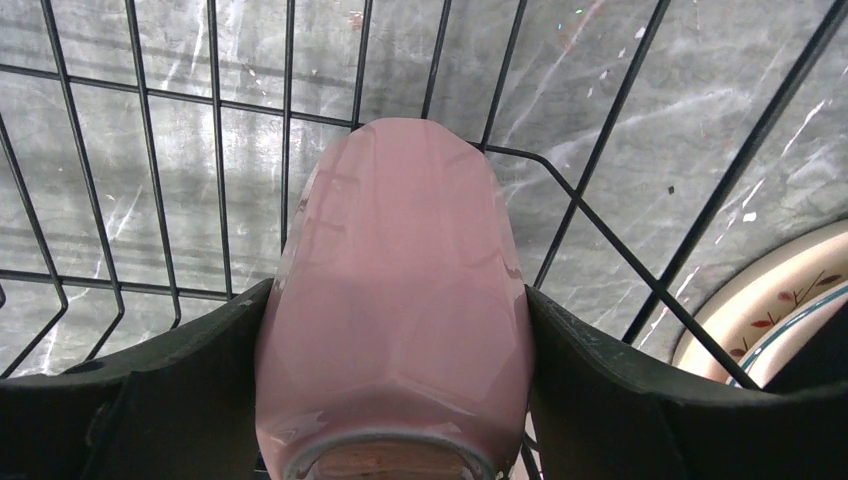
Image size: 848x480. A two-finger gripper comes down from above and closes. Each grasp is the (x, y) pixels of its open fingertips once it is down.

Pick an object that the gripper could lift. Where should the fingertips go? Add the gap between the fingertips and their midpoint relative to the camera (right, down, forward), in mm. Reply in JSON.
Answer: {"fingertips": [[581, 107], [635, 125]], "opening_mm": 29, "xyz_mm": [84, -57, 195]}

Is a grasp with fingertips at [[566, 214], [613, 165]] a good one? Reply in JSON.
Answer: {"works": false, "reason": "slips"}

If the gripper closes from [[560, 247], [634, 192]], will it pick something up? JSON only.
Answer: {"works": true}

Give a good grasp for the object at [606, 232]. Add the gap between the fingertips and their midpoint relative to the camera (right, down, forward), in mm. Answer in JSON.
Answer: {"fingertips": [[580, 242], [622, 209]], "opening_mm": 27, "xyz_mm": [94, -9, 227]}

